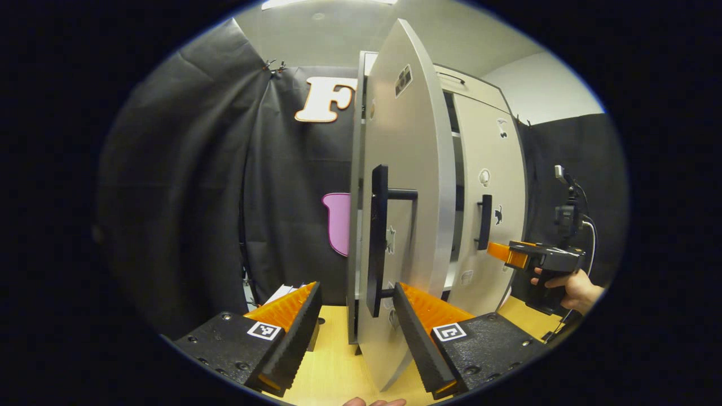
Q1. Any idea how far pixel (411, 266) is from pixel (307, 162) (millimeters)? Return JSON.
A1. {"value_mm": 631}

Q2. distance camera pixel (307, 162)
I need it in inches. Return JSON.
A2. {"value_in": 26.4}

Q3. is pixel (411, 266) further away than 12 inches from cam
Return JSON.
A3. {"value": false}

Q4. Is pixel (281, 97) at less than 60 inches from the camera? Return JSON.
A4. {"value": true}

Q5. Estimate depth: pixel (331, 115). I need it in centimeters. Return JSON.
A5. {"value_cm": 67.5}

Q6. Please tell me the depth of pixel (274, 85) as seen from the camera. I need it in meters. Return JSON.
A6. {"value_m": 0.630}

